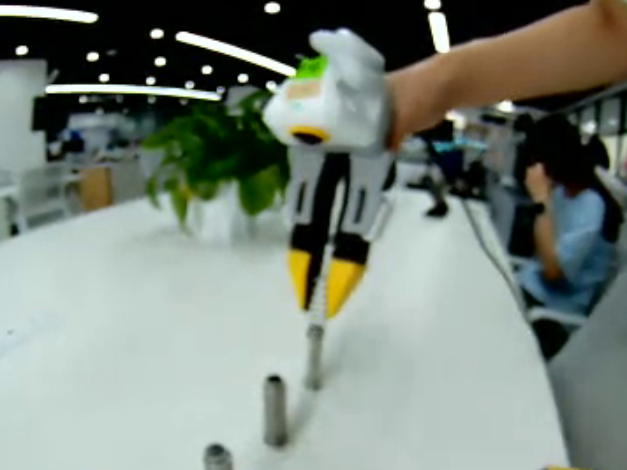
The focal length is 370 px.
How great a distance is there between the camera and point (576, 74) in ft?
0.810

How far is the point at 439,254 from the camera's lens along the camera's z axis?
2.414 feet

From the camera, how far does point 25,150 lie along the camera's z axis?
3.886m

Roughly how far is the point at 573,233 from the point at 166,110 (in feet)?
20.927

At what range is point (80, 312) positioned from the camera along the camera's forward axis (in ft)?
1.356

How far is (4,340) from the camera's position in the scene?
32.6 centimetres

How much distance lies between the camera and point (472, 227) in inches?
41.08

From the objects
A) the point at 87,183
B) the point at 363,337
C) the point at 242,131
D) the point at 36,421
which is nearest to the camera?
the point at 36,421

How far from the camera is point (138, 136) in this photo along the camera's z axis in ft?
18.464

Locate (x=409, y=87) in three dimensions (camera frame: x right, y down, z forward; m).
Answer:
(0.074, -0.120, 0.275)

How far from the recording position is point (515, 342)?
1.295 ft

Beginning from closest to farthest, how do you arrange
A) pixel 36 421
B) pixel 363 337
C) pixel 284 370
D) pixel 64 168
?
pixel 36 421 → pixel 284 370 → pixel 363 337 → pixel 64 168

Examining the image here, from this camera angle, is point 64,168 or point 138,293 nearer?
point 138,293

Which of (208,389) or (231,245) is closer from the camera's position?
(208,389)

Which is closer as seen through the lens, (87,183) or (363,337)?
(363,337)

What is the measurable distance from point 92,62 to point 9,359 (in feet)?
20.166

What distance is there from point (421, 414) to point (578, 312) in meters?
0.982

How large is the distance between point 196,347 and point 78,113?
19.442ft

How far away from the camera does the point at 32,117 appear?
2.715 meters

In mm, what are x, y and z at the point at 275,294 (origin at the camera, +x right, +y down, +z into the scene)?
(-51, 80, 495)

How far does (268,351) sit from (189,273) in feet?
0.844

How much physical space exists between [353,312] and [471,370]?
0.167 metres

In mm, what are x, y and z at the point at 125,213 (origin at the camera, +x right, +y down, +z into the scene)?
(-555, -83, 1019)
